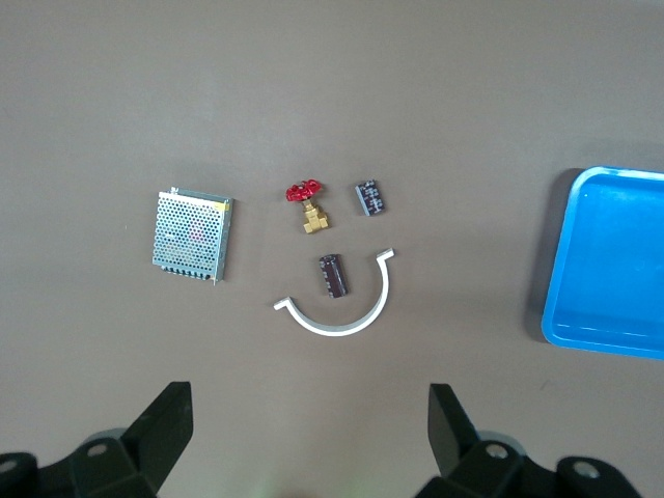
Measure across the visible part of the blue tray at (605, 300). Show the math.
True span: about 26.2 cm
Opposite edges: (601, 350), (622, 169)
Apparent span = sqrt((622 - 601)^2 + (350 - 169)^2) = 182 px
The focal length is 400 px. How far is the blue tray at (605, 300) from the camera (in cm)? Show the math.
Distance = focal length * true span / apparent span = 400 * 26.2 / 182 = 57.6 cm
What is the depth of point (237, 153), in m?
0.602
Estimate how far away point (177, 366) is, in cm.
66.9
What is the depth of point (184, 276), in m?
0.641
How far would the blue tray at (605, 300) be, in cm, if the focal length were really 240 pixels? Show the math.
Distance = focal length * true span / apparent span = 240 * 26.2 / 182 = 34.5 cm
